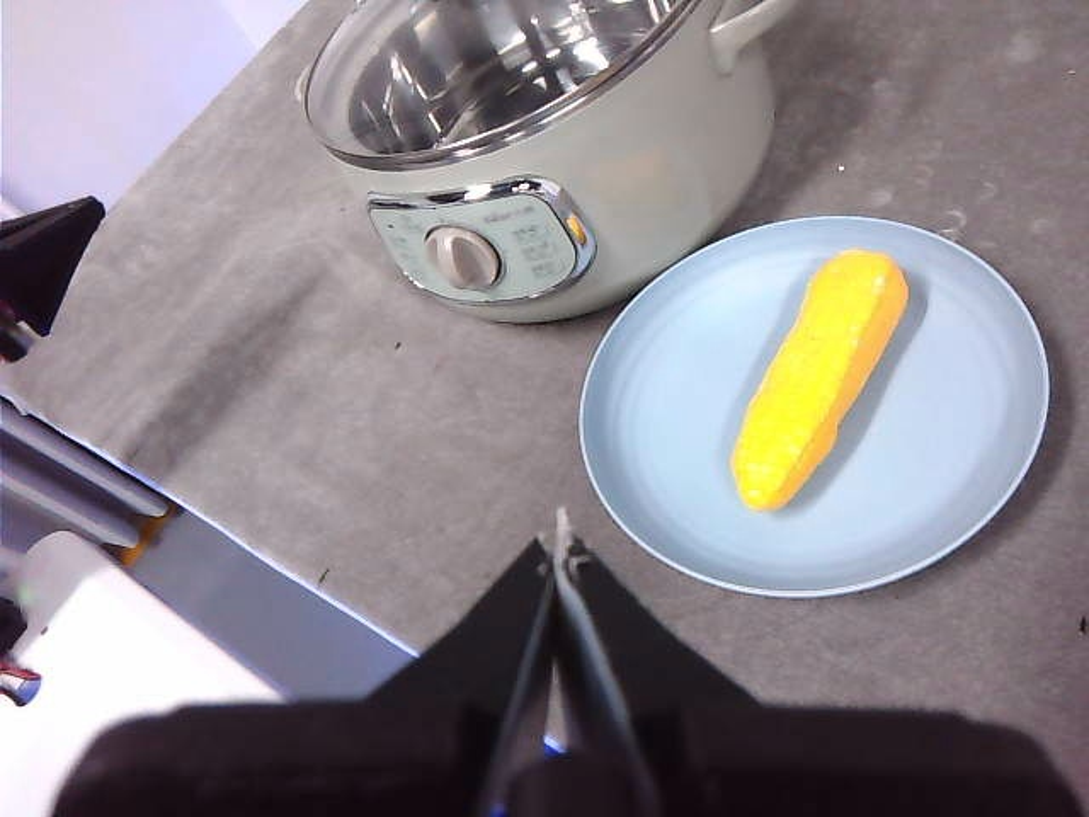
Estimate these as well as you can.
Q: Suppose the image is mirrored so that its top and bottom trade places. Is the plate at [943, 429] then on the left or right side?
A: Right
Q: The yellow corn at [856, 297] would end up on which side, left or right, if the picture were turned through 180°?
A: Left
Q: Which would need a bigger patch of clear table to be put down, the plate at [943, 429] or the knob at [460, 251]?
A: The plate
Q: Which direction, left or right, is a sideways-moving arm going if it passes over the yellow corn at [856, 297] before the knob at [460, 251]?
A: Left
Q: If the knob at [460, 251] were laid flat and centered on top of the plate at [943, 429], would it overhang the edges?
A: No
